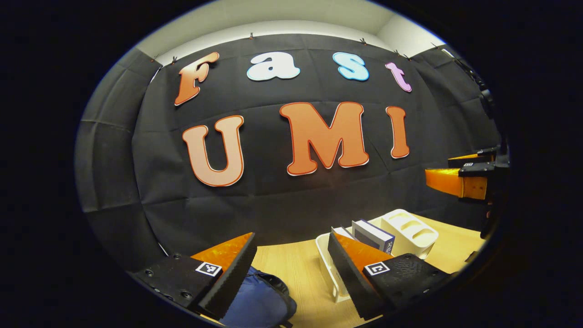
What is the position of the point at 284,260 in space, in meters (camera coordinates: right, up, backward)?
(-0.025, -0.456, -0.506)

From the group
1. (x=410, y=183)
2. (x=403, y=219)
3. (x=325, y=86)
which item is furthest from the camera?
(x=410, y=183)

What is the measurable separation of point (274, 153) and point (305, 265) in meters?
0.530

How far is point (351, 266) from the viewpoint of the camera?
0.068 m

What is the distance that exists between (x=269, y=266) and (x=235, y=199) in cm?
36.9

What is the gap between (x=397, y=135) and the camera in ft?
1.977

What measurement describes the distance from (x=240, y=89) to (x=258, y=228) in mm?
734

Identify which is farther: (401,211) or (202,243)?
(202,243)

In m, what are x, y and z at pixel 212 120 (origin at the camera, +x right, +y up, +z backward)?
(-0.338, 0.231, -0.539)

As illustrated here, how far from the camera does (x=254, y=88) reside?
53.1 cm

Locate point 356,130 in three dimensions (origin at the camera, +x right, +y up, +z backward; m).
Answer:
(0.287, 0.183, -0.572)

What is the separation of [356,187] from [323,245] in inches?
13.45

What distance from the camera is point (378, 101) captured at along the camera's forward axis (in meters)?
0.571

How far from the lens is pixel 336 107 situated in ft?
1.833

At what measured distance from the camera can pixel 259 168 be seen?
22.74 inches

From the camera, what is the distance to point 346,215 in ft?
2.124

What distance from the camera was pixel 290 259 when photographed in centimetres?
50.7

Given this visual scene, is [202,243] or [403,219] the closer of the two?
[403,219]

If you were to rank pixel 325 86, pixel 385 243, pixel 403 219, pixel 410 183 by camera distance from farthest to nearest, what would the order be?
pixel 410 183
pixel 325 86
pixel 403 219
pixel 385 243

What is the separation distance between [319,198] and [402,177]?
504mm

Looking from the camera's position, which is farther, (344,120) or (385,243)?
(344,120)

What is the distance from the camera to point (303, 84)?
54.3cm

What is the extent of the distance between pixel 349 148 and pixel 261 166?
0.377 meters
